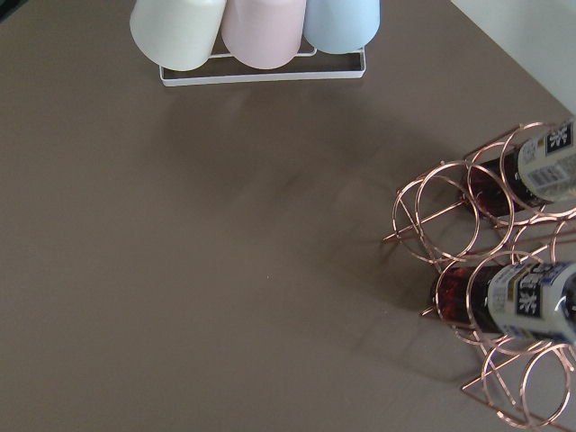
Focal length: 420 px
depth check: pixel x=47, y=346 vs pixel x=410, y=67, which is farther -> pixel x=410, y=67
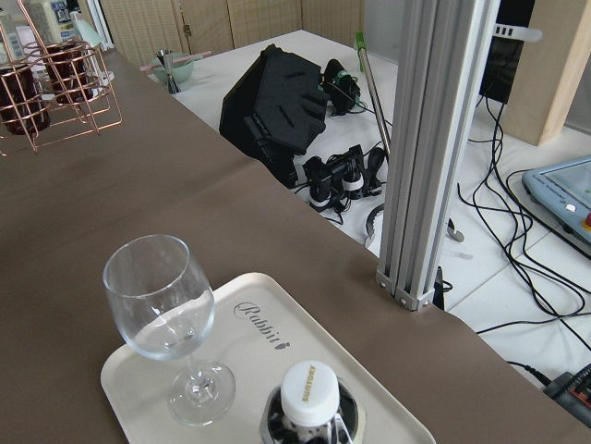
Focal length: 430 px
depth check: pixel x=38, y=318 vs pixel x=182, y=263, which is farther -> pixel x=38, y=318
